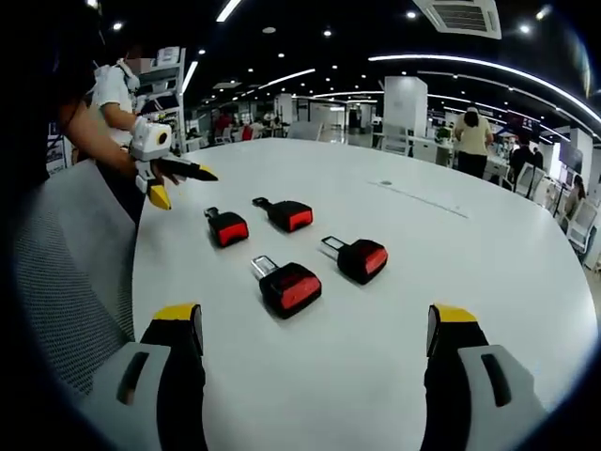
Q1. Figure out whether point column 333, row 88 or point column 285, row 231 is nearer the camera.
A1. Point column 285, row 231.

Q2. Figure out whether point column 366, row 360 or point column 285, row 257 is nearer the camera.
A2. Point column 366, row 360.

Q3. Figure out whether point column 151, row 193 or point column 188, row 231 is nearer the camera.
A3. Point column 151, row 193.

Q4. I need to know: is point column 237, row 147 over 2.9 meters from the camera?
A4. No.

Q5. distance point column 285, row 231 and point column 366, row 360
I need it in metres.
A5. 0.237 meters.

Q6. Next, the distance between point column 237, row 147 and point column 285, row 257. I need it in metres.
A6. 1.352 meters.

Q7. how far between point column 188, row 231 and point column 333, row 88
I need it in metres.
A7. 7.362 meters.

